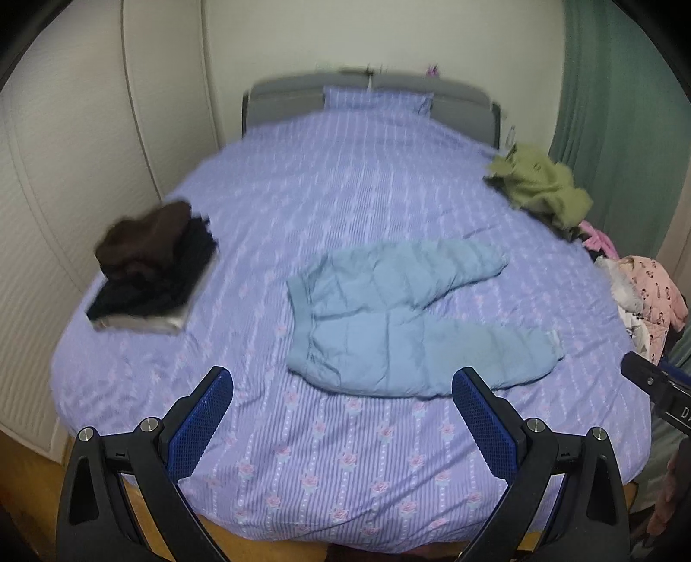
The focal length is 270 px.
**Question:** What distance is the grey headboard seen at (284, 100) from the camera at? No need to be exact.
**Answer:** 1466 millimeters

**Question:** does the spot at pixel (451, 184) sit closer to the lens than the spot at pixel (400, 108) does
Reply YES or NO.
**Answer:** YES

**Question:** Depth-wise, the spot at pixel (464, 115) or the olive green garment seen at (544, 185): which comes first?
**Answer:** The olive green garment seen at (544, 185)

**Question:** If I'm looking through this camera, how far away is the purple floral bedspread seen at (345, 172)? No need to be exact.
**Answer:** 890 millimeters

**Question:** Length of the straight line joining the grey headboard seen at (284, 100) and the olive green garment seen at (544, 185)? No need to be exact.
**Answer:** 1672 millimeters

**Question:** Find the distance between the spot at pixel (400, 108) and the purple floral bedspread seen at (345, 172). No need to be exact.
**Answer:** 882 millimeters

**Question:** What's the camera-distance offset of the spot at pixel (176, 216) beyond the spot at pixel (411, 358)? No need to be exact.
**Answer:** 78 millimeters

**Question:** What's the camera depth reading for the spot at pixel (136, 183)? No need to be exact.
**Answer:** 1200 millimeters

